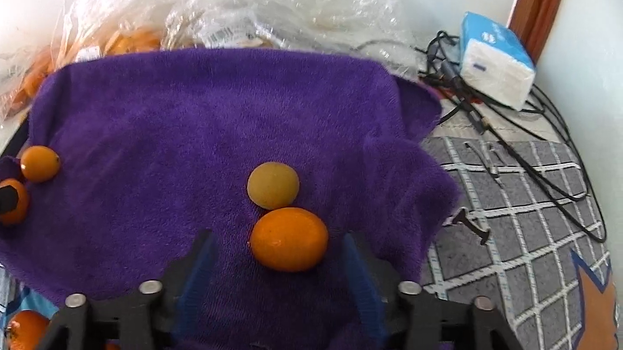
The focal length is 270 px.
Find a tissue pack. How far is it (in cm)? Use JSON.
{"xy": [496, 62], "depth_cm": 19.4}
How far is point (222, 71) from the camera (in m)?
0.205
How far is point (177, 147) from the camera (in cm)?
18.0
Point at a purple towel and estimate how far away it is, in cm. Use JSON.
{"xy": [196, 115], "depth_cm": 19.9}
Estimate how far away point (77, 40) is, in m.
0.240
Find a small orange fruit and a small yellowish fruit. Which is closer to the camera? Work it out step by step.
Small orange fruit: pixel (289, 239), depth: about 11.6 cm
Small yellowish fruit: pixel (273, 185), depth: about 13.8 cm
Comparison: 11.6 < 13.8
Answer: small orange fruit
